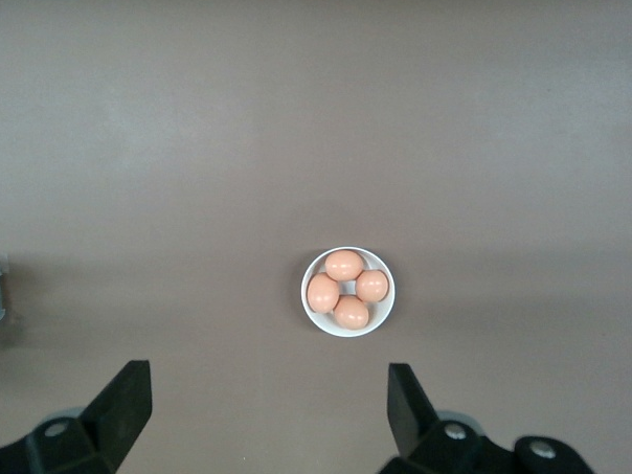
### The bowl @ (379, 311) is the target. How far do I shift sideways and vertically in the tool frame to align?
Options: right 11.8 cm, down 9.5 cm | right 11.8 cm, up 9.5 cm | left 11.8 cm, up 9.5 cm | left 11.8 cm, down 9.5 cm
right 11.8 cm, down 9.5 cm

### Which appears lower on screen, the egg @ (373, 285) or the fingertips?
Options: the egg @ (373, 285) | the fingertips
the fingertips

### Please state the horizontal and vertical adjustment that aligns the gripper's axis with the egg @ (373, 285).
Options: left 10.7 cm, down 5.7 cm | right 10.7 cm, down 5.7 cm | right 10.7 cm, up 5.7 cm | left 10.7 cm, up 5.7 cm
right 10.7 cm, down 5.7 cm

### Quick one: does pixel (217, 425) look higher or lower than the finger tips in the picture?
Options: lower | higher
lower

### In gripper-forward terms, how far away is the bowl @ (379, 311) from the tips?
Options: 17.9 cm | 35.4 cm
35.4 cm

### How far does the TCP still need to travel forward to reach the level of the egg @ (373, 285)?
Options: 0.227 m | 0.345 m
0.345 m

